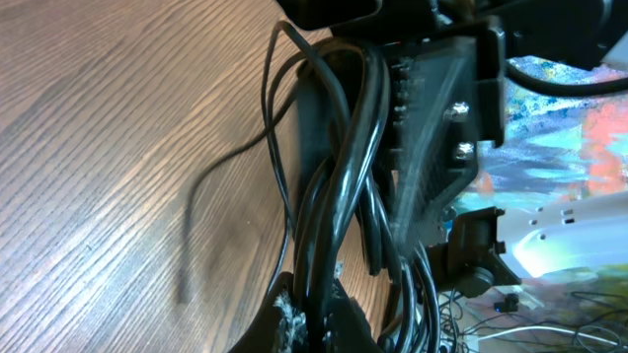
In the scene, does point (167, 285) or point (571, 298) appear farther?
point (571, 298)

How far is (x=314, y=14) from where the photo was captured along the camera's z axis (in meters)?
0.138

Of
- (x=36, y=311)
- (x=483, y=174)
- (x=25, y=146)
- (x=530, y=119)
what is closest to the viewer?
(x=36, y=311)

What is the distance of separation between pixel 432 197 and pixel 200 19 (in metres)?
0.482

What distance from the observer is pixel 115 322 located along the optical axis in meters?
0.289

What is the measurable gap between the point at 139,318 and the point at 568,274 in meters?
1.504

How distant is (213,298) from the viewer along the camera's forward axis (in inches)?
13.36

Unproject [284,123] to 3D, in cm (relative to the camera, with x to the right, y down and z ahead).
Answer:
(-4.4, -7.9, 48.3)

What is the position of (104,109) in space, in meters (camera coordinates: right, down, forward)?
(-0.238, -0.076, 0.361)

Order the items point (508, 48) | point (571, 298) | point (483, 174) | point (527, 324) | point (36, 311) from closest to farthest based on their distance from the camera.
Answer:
point (508, 48)
point (36, 311)
point (483, 174)
point (571, 298)
point (527, 324)

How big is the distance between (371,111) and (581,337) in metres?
1.768

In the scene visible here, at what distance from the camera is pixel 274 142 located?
452mm

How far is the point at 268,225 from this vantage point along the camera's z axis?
40.5 centimetres

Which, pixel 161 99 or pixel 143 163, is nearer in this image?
pixel 143 163

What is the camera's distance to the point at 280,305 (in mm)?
72

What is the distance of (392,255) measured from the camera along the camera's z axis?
11.4 cm

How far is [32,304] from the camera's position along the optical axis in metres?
0.267

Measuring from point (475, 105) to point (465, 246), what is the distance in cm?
26.5

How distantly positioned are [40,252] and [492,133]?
0.365 meters

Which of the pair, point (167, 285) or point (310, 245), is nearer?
point (310, 245)

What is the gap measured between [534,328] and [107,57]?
1.796 metres

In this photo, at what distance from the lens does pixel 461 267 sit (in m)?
0.363

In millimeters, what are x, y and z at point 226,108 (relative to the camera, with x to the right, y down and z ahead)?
(-121, -94, 444)
